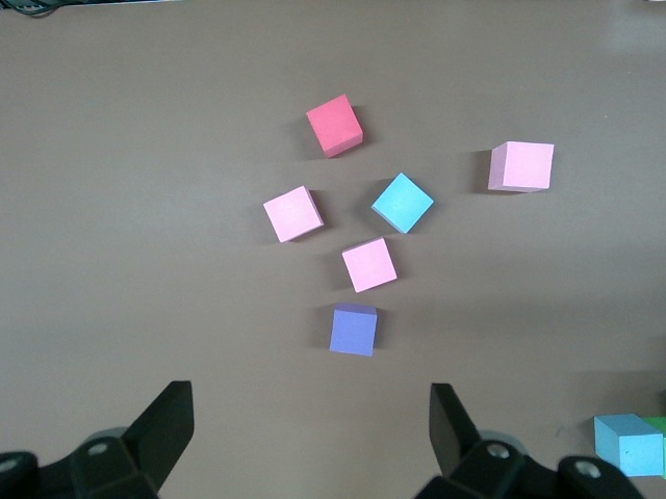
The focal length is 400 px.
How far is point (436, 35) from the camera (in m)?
0.595
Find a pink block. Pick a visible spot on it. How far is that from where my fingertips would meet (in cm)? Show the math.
Where the fingertips would meet: at (310, 406), depth: about 16.4 cm
Pink block: at (334, 122), depth: about 55.3 cm
Forward = object depth - fingertip depth = 55.3 - 16.4 = 38.9 cm
Right of the fingertips: about 0.8 cm
Down from the fingertips: about -24.4 cm
Distance = sqrt(forward^2 + right^2 + down^2) = sqrt(38.9^2 + 0.8^2 + (-24.4)^2) = 45.9 cm
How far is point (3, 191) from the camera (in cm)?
64.5
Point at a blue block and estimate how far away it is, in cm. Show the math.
Location: (403, 203)
Edges: (387, 221), (417, 186)
Size in pixels = sqrt((417 - 387)^2 + (221 - 186)^2) = 46 px
Real size: about 6.3 cm
Distance from the camera = focal length * real size / size in pixels = 400 * 6.3 / 46 = 54.8 cm
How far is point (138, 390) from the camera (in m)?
0.659
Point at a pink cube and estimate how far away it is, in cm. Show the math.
Location: (521, 165)
Edges: (519, 191), (522, 143)
Size in pixels = sqrt((522 - 519)^2 + (191 - 143)^2) = 48 px
Real size: about 6.5 cm
Distance from the camera = focal length * real size / size in pixels = 400 * 6.5 / 48 = 54.2 cm
